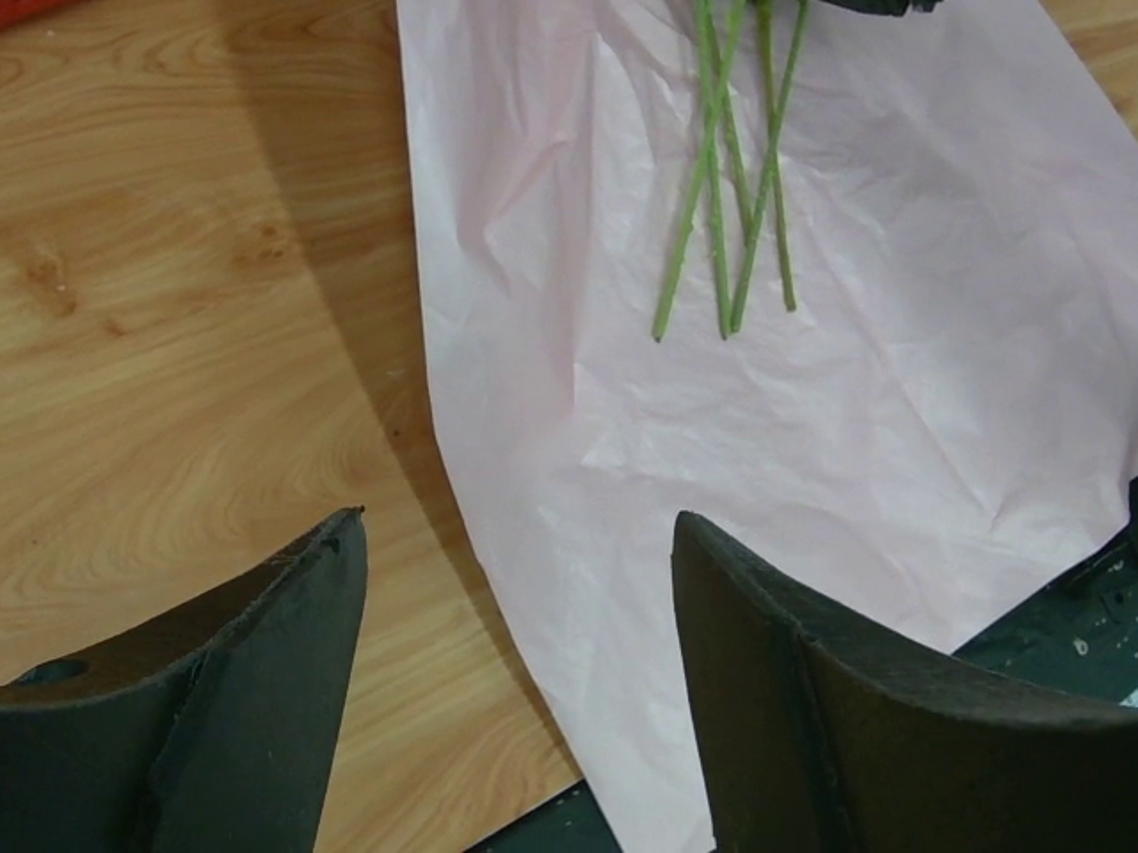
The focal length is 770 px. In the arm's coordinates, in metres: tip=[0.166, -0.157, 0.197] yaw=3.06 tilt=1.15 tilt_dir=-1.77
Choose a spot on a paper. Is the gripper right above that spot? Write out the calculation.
Paper: at (911, 436)
Where the gripper would land: (399, 579)
Offset right in the image ≈ 0.275 m
Offset up in the image ≈ 0.086 m
Image right, in the arm's axes = (cos(yaw), sin(yaw)) = (cos(3.06), sin(3.06)) = (-0.997, 0.082)
Image up, in the arm's axes = (-sin(yaw), cos(yaw)) = (-0.082, -0.997)
Move = offset right · image right + offset up · image up = 0.275 · (-0.997, 0.082) + 0.086 · (-0.082, -0.997) = (-0.281, -0.063) m
Goal = tip + move = (0.166, -0.157) + (-0.281, -0.063) = (-0.115, -0.220) m
Length of the move = √((-0.281)² + (-0.063)²) = 0.288 m
Lined up (within 0.02 m)? 0.288 ≥ 0.02, so no
